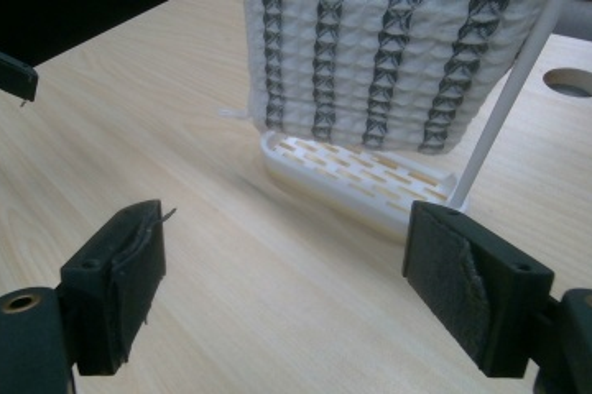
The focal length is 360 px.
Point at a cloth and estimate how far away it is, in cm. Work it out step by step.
Position in the image: (387, 66)
Edge pixels: (250, 77), (500, 77)
Size in the image = 500 - 250 = 250 px
Actual size ≈ 13.9 cm
Depth = focal length * actual size / size in the image = 360 * 13.9 / 250 = 20.0 cm
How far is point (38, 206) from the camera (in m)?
0.32
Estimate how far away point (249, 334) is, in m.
0.23
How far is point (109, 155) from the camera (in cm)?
35.2
